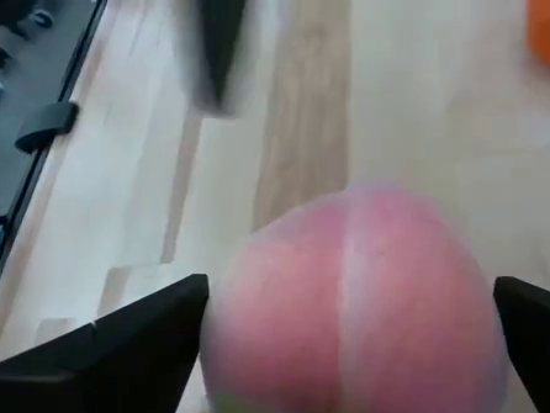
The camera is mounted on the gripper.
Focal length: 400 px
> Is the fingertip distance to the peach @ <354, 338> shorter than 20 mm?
No.
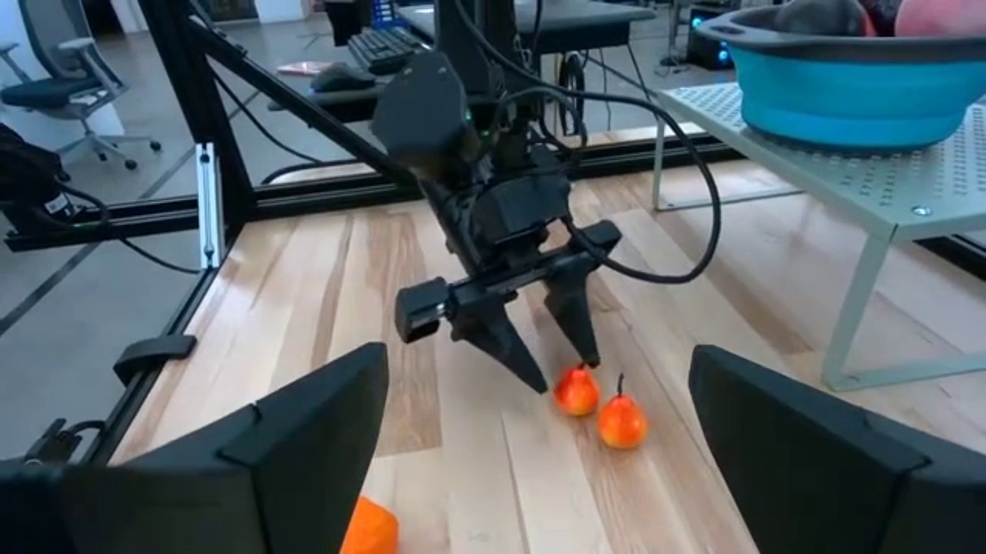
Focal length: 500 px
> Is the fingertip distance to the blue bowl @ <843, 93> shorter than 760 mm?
Yes.
